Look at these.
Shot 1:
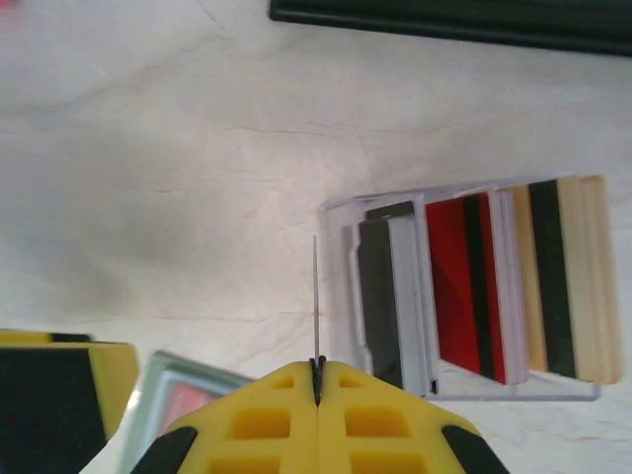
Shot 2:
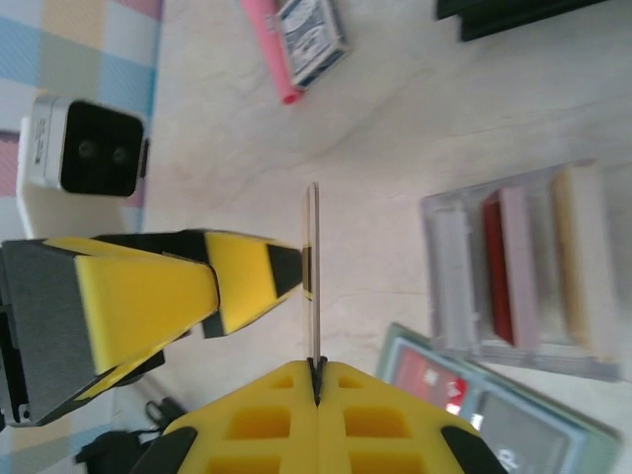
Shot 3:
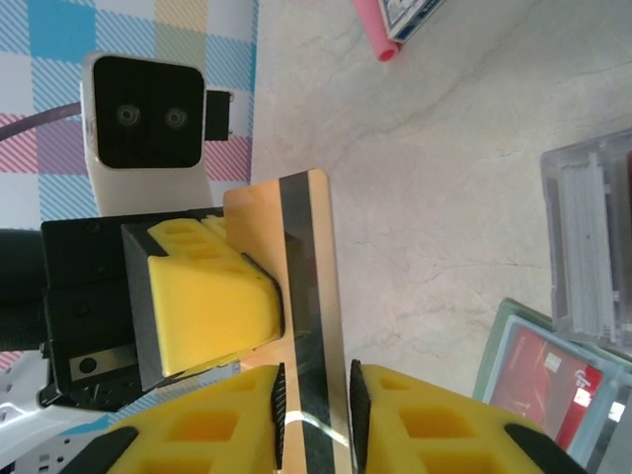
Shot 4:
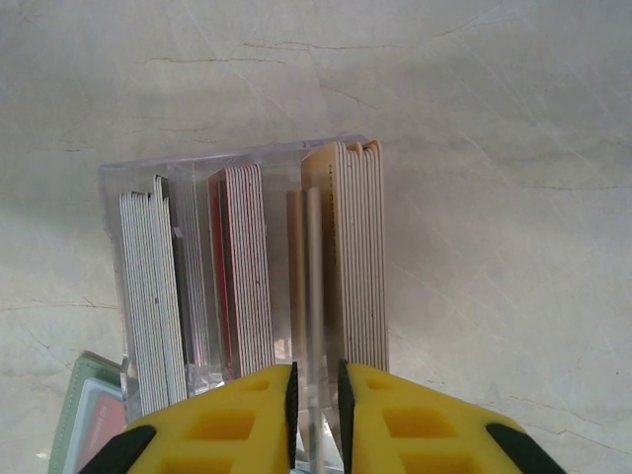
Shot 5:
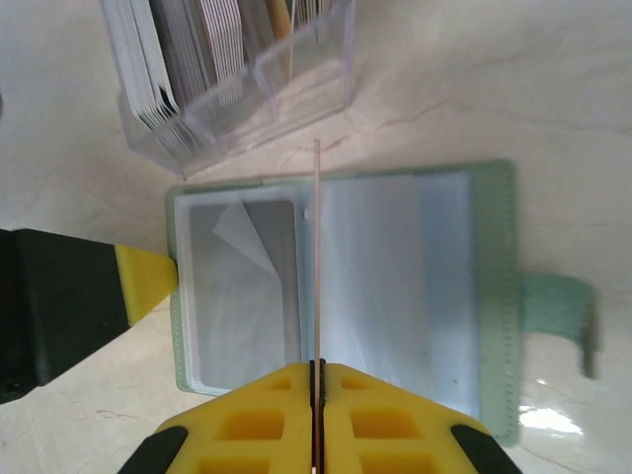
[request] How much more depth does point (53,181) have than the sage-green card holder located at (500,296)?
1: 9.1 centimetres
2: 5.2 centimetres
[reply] 1: 9.1 centimetres
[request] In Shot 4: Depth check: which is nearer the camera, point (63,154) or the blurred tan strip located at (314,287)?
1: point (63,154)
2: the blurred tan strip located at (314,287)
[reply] 2: the blurred tan strip located at (314,287)
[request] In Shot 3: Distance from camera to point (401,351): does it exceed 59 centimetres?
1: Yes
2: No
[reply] 2: No
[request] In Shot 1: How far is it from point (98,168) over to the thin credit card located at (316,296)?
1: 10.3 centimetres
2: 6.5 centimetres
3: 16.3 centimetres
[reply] 3: 16.3 centimetres
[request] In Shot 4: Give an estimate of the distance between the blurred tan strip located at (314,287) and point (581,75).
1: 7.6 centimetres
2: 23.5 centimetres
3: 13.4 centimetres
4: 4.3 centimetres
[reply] 3: 13.4 centimetres
